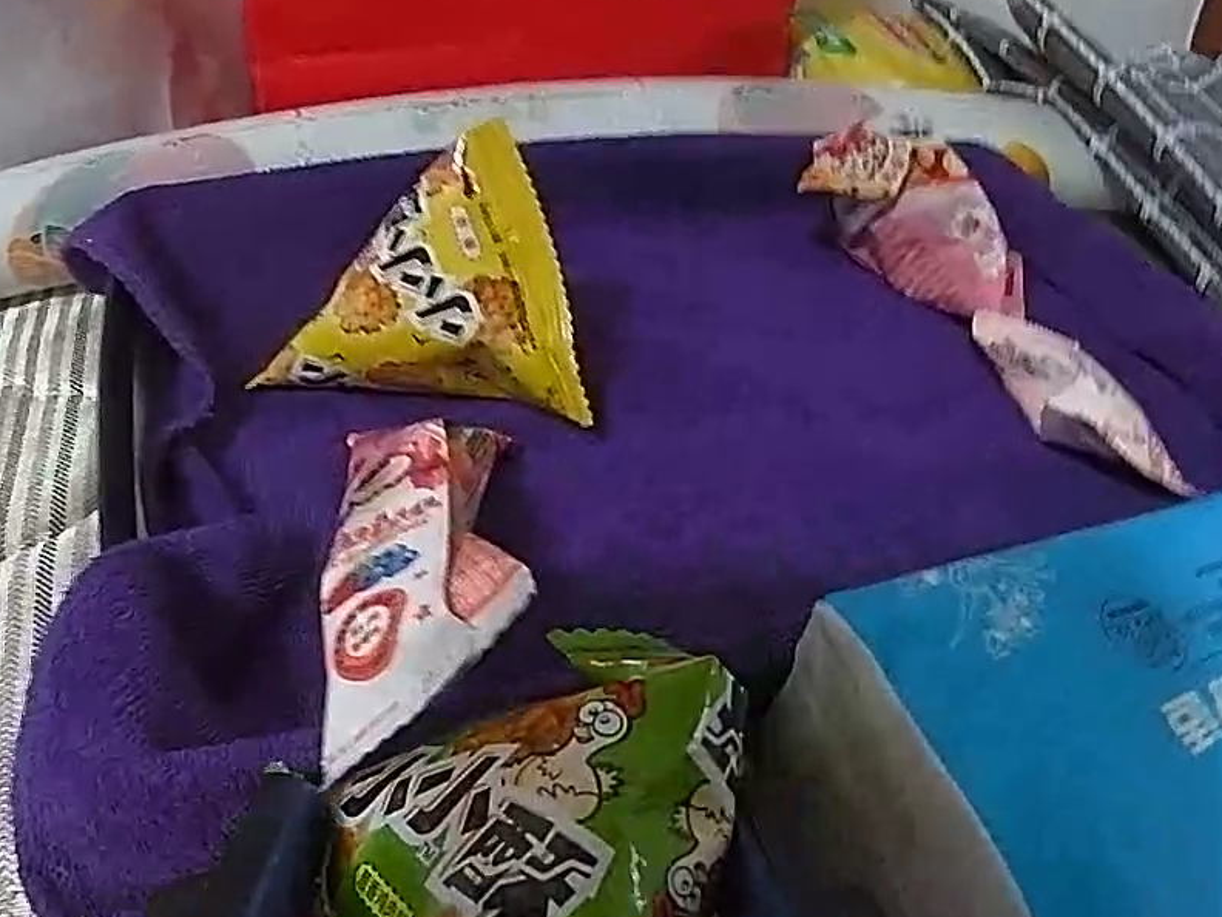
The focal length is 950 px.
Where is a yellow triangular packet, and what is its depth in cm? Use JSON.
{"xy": [445, 300], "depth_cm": 21.1}
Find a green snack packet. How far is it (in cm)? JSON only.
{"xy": [529, 873], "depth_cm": 9.9}
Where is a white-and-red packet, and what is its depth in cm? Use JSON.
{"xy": [400, 596], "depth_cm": 12.8}
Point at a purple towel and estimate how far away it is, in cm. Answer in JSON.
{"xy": [762, 408], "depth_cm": 24.5}
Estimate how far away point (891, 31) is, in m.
0.412
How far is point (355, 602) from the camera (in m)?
0.132
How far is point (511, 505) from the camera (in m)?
0.213
